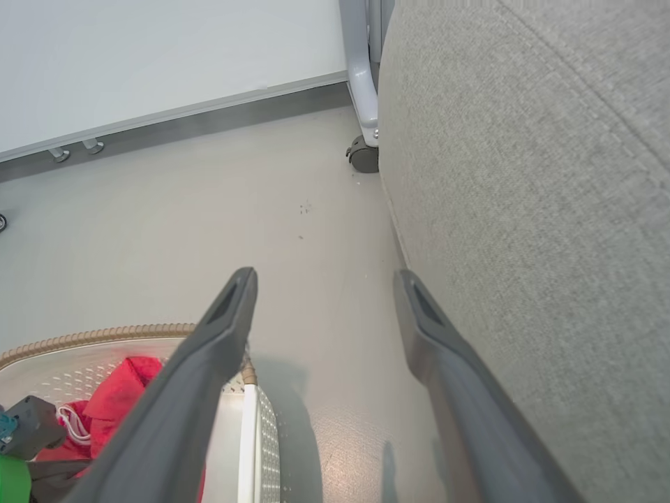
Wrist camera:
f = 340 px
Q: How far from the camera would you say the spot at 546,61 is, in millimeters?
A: 143 mm.
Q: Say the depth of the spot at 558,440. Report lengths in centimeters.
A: 12.6 cm.
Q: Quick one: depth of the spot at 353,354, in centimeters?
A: 41.0 cm.
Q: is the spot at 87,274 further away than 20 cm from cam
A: Yes.
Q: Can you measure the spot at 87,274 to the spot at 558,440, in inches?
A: 25.1 in.
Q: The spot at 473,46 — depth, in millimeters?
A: 179 mm.
